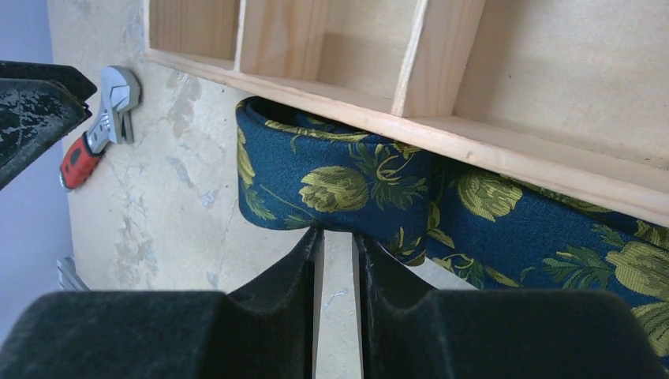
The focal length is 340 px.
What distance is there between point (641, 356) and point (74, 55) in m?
0.495

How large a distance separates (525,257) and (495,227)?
1.5 centimetres

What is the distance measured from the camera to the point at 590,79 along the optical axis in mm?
115

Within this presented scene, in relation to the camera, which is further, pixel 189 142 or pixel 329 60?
pixel 189 142

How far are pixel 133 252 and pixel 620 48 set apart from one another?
1.396 ft

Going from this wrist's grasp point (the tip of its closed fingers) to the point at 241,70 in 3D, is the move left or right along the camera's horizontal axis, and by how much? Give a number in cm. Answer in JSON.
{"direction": "left", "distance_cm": 3.9}

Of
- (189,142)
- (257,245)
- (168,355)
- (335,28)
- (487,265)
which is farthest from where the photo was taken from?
(189,142)

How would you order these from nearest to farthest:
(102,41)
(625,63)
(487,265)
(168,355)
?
(168,355), (625,63), (487,265), (102,41)

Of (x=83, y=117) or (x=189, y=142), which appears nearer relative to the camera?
(x=83, y=117)

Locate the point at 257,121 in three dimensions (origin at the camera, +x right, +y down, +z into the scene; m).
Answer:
(-0.030, -0.027, 0.125)

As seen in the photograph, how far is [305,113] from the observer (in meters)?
0.135

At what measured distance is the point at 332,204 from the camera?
4.64 inches

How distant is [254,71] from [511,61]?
0.103m

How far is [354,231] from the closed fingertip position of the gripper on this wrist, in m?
0.026

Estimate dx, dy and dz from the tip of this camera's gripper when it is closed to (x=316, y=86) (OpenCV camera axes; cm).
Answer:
(-0.9, -6.4, 0.3)

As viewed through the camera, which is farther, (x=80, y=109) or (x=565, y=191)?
(x=80, y=109)

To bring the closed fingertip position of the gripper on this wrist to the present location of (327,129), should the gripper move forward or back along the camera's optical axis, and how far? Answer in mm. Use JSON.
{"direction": "back", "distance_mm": 21}

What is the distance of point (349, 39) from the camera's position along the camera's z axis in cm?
16.7

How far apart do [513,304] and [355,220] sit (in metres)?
0.088

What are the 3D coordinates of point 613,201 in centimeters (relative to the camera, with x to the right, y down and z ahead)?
(6.2, 0.1, 7.7)

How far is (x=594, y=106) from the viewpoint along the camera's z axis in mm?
116

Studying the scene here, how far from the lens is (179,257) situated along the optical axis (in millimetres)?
311

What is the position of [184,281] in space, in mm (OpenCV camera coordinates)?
(-145, 80, 316)

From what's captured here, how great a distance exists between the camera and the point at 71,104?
14.4 centimetres

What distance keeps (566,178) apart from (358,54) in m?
0.115

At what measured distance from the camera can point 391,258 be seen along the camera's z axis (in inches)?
4.00

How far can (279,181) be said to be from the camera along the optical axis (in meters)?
0.124
